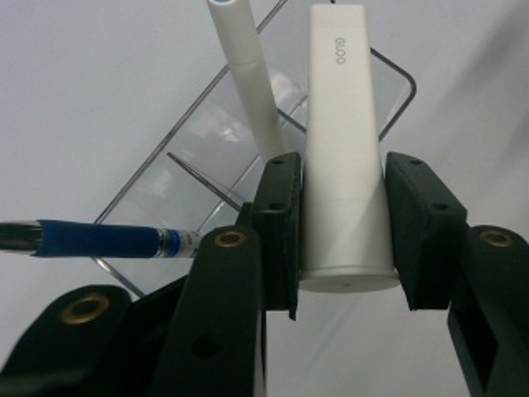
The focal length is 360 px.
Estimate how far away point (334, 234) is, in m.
0.082
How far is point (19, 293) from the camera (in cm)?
21.7
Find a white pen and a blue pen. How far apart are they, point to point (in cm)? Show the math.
White pen: at (245, 75), depth ≈ 12.3 cm
Blue pen: at (101, 240), depth ≈ 11.6 cm
Offset across the image ≈ 7.2 cm
Depth offset = 12.3 - 11.6 = 0.7 cm
Distance = sqrt(offset across the image^2 + depth offset^2) = sqrt(7.2^2 + 0.7^2) = 7.2 cm
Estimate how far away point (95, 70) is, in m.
0.236
